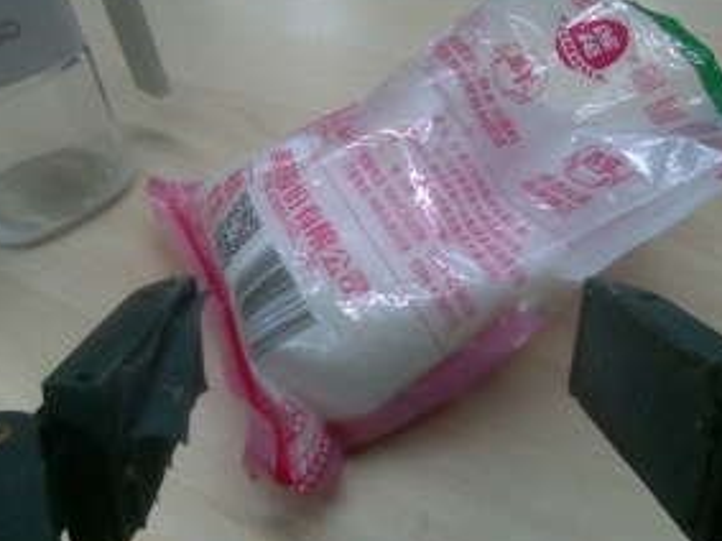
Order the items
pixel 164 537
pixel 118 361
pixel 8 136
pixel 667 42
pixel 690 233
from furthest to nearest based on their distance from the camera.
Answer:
pixel 690 233
pixel 8 136
pixel 667 42
pixel 164 537
pixel 118 361

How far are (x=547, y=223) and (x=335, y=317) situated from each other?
0.064 metres

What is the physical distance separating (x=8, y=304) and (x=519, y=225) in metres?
0.194

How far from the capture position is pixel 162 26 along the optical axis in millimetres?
402

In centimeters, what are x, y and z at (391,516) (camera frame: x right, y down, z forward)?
(0.8, 7.0, 15.7)

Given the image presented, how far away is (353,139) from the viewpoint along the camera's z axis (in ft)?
0.560

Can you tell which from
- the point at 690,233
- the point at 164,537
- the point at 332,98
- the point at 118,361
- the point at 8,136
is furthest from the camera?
the point at 332,98

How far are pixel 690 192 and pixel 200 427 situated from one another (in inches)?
6.27

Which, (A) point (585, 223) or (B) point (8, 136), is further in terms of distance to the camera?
(B) point (8, 136)

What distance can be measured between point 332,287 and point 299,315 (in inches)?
0.46

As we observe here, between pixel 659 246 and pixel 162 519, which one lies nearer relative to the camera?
pixel 162 519

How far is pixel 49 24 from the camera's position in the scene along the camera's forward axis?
200mm

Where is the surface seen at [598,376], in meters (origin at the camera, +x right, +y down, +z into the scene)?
(0.038, 0.017, 0.091)

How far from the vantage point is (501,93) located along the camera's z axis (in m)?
0.175

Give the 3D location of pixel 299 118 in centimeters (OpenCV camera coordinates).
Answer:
(-3.4, -8.5, 30.8)

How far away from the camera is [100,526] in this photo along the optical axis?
6.7cm

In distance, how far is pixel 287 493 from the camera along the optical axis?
0.529 feet

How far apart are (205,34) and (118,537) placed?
0.387m

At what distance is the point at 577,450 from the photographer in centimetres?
17.1

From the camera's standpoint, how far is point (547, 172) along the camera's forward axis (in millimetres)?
166

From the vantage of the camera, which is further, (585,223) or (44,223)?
(44,223)

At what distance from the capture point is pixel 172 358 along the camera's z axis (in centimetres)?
8.3

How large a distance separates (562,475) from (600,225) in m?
0.074
